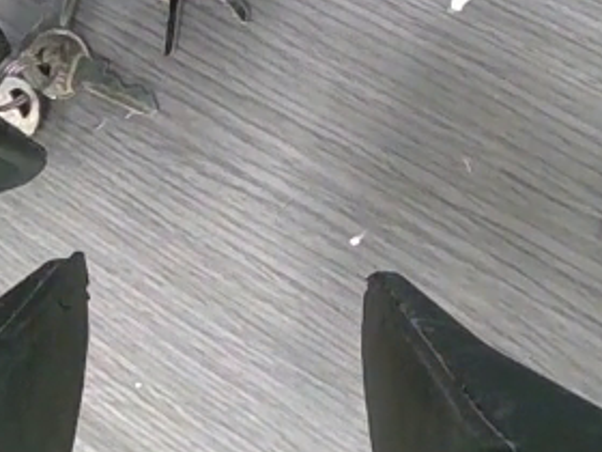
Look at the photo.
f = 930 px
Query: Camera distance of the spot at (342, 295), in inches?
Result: roughly 9.3 inches
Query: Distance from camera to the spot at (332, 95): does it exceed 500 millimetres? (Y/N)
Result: N
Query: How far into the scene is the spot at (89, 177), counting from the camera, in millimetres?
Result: roughly 256 millimetres
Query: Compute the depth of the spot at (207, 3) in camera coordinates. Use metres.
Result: roughly 0.235 metres
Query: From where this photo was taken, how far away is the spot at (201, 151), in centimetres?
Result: roughly 24.3 centimetres
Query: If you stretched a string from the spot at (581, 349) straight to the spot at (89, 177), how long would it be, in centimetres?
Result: roughly 13.5 centimetres
